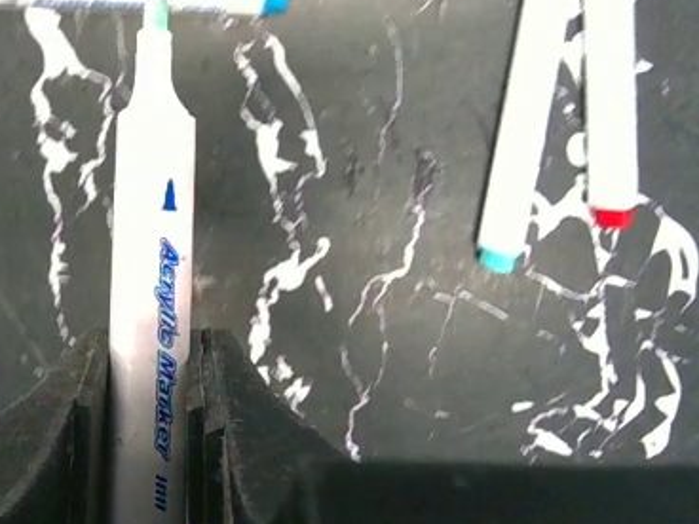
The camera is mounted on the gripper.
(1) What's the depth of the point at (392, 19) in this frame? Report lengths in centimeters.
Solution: 24.2 cm
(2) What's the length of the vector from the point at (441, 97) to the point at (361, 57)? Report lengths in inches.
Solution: 1.0 in
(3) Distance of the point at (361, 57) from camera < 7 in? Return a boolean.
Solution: False
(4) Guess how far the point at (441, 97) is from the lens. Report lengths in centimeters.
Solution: 24.9 cm
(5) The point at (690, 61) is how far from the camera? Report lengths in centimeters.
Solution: 25.5 cm
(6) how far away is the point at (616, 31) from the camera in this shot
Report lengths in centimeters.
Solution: 24.3 cm
